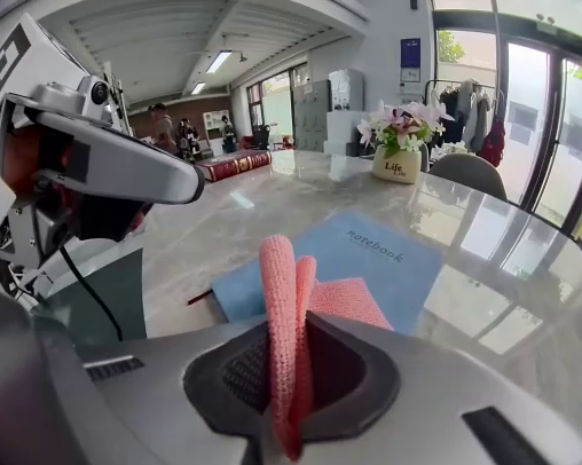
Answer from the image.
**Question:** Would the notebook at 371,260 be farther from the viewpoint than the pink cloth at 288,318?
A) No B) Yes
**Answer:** B

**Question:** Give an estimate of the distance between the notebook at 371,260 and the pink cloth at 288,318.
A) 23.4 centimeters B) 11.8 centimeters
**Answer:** B

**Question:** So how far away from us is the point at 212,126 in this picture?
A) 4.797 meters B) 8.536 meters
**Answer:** A

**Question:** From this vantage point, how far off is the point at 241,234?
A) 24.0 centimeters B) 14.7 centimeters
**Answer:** A

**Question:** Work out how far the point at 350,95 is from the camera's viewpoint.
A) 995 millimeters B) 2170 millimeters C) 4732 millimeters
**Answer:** B

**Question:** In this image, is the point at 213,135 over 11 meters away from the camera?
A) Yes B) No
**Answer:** B

